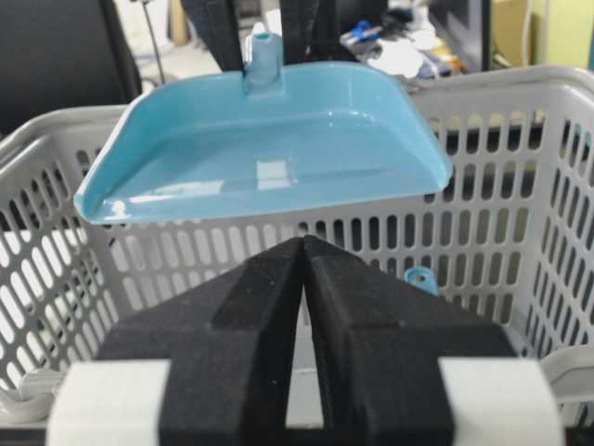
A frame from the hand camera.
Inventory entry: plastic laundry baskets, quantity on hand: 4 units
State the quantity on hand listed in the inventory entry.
4 units
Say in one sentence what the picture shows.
A gripper's view of a blue dustpan held above a slotted gray plastic basket.
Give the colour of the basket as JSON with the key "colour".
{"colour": "light gray"}
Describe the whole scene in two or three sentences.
A light blue dustpan is held up over a light gray plastic basket with slotted sides. Dark gripper fingers with white patches reach in from the bottom of the view. The background is a blurry, cluttered indoor space.
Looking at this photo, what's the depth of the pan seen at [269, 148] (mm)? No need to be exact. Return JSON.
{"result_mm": 281}
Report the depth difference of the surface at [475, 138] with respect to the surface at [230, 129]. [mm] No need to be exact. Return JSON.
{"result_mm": 107}
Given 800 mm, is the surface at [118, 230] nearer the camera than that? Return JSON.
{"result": true}
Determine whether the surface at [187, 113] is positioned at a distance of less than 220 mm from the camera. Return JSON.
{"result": false}
